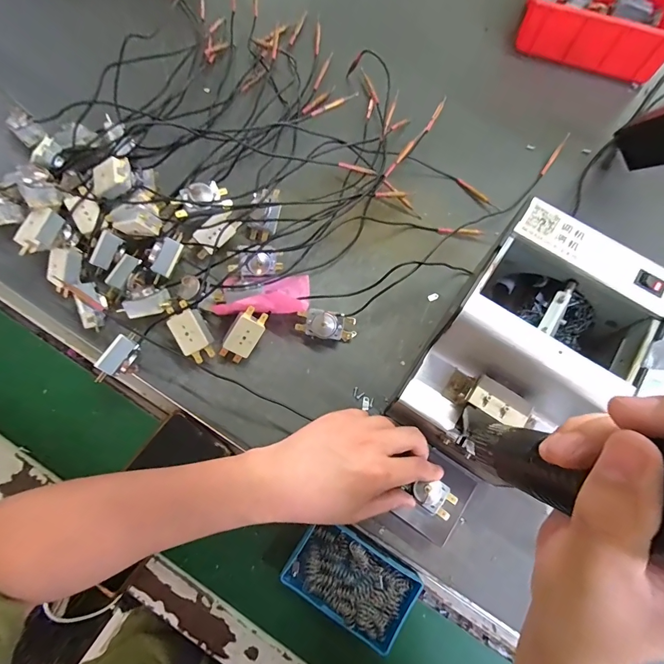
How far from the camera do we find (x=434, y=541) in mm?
314

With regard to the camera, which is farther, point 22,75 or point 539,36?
point 22,75

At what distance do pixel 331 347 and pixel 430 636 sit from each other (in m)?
0.294

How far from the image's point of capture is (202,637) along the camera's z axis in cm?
33.1

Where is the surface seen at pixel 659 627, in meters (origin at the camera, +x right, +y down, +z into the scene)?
(0.112, 0.101, 0.119)

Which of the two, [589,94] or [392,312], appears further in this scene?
[589,94]

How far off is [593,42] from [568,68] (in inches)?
1.88

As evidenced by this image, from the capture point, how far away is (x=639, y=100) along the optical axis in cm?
51.8

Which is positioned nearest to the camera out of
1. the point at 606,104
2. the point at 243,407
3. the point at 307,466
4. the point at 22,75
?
the point at 307,466

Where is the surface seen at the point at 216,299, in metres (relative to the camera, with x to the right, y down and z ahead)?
(-0.118, -0.032, 0.389)

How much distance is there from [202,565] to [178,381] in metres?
0.182

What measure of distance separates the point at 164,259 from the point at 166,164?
12.9 cm

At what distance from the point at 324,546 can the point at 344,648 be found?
0.308 feet

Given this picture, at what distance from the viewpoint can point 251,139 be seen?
0.471m

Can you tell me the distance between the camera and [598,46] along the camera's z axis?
49.9 centimetres

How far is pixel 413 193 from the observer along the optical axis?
465 mm

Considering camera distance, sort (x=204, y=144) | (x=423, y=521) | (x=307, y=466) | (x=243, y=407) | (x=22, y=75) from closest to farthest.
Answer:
1. (x=307, y=466)
2. (x=423, y=521)
3. (x=243, y=407)
4. (x=204, y=144)
5. (x=22, y=75)

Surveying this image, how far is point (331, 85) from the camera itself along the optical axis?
1.717 feet

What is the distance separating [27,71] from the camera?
67.2 cm

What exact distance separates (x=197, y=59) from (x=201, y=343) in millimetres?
384

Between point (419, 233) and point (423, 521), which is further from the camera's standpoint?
point (419, 233)

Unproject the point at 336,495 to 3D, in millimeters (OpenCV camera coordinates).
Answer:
(3, 120, 266)

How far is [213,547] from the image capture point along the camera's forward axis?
0.362m
